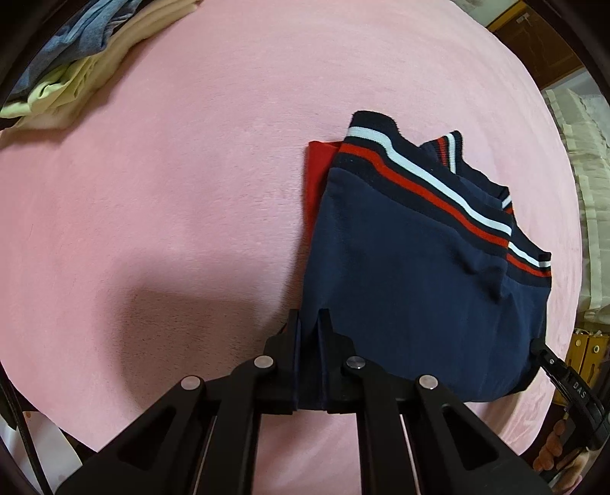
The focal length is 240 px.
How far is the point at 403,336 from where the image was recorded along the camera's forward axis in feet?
0.402

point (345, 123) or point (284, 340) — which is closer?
point (284, 340)

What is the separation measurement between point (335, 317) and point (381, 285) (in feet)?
0.101

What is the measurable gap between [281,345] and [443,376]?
12.7 cm

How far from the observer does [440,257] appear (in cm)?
13.6

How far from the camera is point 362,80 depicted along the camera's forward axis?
0.172 meters

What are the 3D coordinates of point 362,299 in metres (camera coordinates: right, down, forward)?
(0.031, 0.022, 0.120)

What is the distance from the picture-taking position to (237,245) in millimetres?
139

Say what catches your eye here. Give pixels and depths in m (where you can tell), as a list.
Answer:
- pink blanket (190,190): 0.136 m
- folded navy garment (411,274): 0.128 m
- cream knitted cover (587,190)

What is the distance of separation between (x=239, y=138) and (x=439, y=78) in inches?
10.95

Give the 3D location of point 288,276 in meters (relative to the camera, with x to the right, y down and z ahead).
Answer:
(-0.009, 0.012, 0.143)

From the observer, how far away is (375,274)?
0.402ft

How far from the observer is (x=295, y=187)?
0.489 feet

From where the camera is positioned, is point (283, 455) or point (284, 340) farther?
point (283, 455)

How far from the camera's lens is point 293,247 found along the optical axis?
14.5 centimetres

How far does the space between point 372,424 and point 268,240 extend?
0.380ft

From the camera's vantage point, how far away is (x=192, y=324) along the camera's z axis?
0.424 ft
